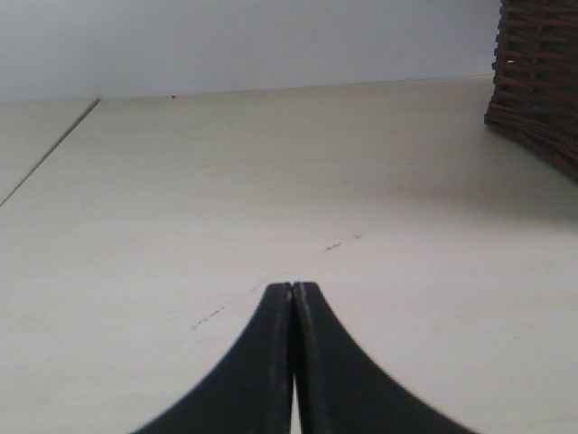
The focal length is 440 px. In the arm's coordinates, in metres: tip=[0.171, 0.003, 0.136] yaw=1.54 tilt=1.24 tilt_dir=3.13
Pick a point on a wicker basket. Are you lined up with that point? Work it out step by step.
Wicker basket: at (533, 108)
Where the gripper would land if it went straight down: below the image
Offset right in the image ≈ 0.234 m
Offset up in the image ≈ 0.324 m
Image right, in the arm's axes = (cos(yaw), sin(yaw)) = (cos(1.54), sin(1.54)) = (0.031, 1.000)
Image up, in the arm's axes = (-sin(yaw), cos(yaw)) = (-1.000, 0.031)
Move = offset right · image right + offset up · image up = 0.234 · (0.031, 1.000) + 0.324 · (-1.000, 0.031) = (-0.317, 0.244) m
New position = tip + move = (0.171, 0.003) + (-0.317, 0.244) = (-0.146, 0.247) m
Length of the move = √((-0.317)² + 0.244²) = 0.400 m
Lined up (within 0.02 m)? 0.400 ≥ 0.02, so no
